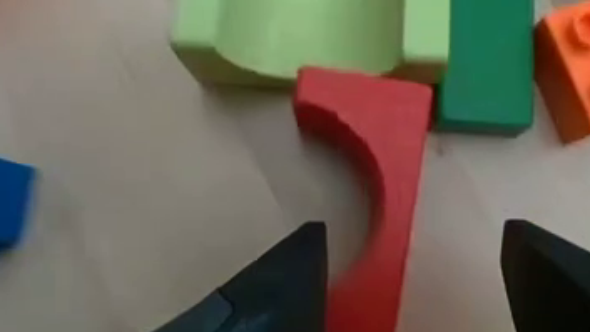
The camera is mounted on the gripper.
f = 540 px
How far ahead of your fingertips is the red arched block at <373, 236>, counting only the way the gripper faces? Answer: about 0.8 cm
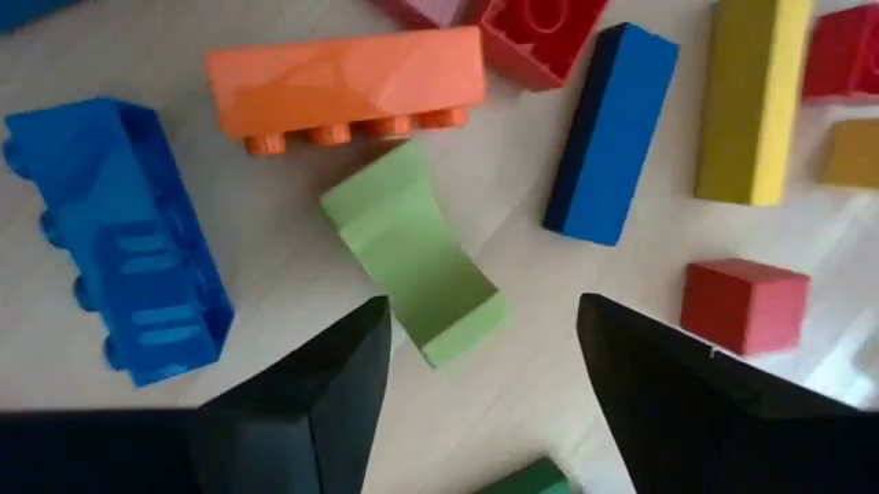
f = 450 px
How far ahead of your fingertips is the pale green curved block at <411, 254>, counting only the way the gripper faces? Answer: about 2.6 cm
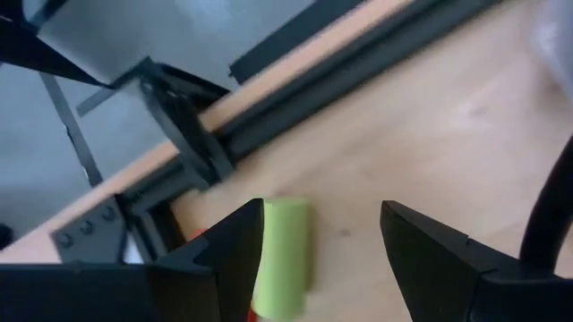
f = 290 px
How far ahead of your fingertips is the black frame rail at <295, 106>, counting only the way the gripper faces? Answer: about 5.6 cm
